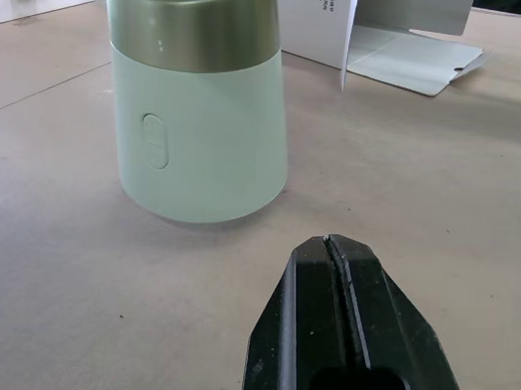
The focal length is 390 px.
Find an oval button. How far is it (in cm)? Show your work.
Pixel: (155, 144)
Opposite edges: (151, 115), (159, 169)
Size in pixels = √((159 - 151)² + (169 - 115)²) = 55 px
Physical size ≈ 2.2 cm
Depth = focal length × physical size / size in pixels = 390 × 2.2 / 55 = 15.6 cm
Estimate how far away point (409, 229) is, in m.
0.20
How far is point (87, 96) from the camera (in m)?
0.28
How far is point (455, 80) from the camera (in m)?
0.36
